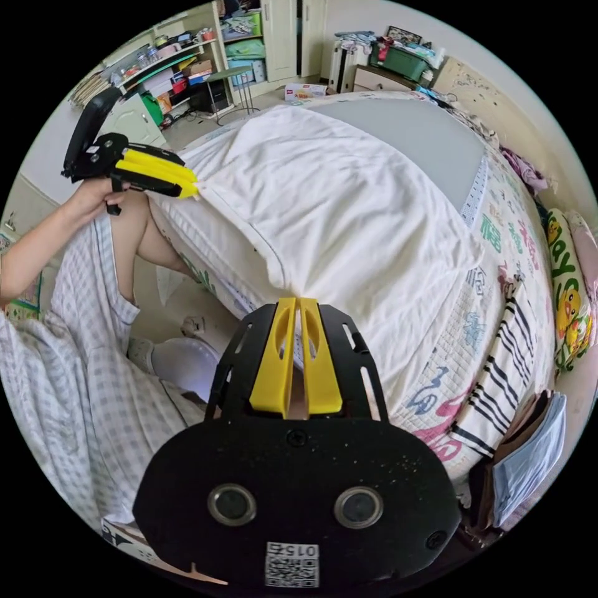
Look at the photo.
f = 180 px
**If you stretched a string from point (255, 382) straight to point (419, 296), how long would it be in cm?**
about 26.1 centimeters

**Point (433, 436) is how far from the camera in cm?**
about 21.8 centimeters

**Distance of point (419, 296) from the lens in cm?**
about 23.2 centimeters

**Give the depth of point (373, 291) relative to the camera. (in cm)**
about 22.3 centimeters

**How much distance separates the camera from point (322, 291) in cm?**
about 21.9 centimeters

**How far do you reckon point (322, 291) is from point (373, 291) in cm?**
about 6.9 centimeters

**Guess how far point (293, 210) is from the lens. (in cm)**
about 22.9 centimeters

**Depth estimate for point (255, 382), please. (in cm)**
about 6.7 centimeters

